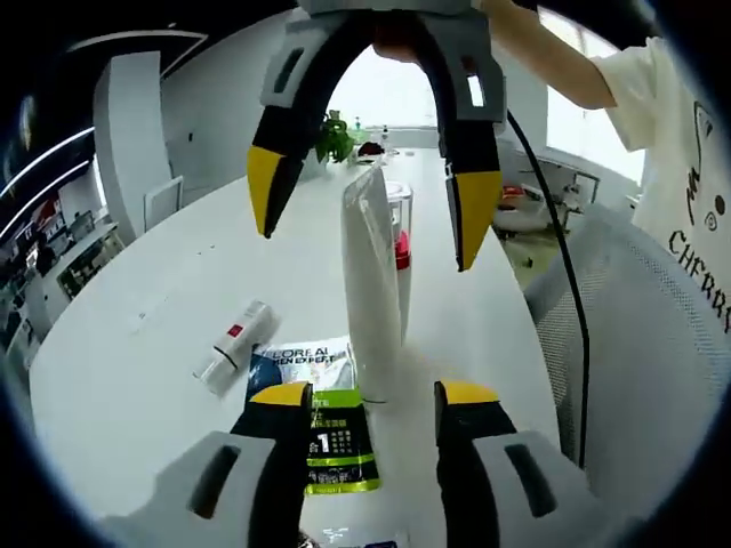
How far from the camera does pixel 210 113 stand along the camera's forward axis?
196.8 centimetres

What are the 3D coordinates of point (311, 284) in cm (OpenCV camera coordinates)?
(-8.4, 1.7, 33.5)

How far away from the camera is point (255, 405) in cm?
7.6

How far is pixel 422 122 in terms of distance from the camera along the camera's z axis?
6.532ft

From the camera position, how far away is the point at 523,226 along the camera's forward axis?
1.50 metres

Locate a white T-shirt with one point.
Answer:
(674, 171)

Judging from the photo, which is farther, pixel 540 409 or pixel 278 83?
pixel 540 409

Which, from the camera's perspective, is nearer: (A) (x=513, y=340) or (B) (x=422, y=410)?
(B) (x=422, y=410)

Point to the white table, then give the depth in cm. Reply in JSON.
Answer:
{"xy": [173, 274], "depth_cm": 37.6}

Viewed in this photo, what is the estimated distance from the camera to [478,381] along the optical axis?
0.652ft

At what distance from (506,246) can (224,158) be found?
3.16 meters

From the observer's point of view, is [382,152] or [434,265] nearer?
[434,265]

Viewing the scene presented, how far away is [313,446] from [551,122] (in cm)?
288.6

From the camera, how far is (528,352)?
0.709 feet

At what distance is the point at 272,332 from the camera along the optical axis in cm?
26.1

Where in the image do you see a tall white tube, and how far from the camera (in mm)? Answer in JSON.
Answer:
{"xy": [370, 285], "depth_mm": 100}

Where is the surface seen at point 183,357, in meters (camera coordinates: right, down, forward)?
(-0.234, 0.106, 0.220)

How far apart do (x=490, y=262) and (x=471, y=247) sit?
0.30 m

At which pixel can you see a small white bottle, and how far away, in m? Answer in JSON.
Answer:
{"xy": [234, 343], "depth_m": 0.214}

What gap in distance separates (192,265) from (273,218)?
0.42 m

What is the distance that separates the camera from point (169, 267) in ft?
1.31

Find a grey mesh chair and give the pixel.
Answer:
[640,331]
